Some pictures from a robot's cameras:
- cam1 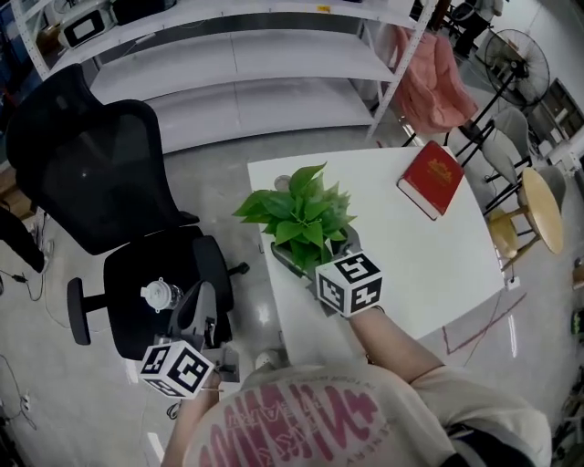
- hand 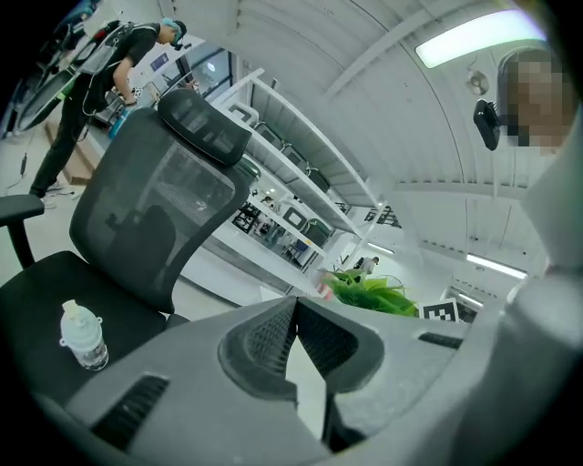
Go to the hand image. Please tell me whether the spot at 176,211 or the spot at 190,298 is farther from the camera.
The spot at 190,298.
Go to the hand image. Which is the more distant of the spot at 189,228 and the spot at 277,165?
The spot at 277,165.
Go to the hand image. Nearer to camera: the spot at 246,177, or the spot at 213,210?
The spot at 213,210.
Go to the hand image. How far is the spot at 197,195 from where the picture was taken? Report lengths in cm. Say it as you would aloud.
Thirty-five centimetres.
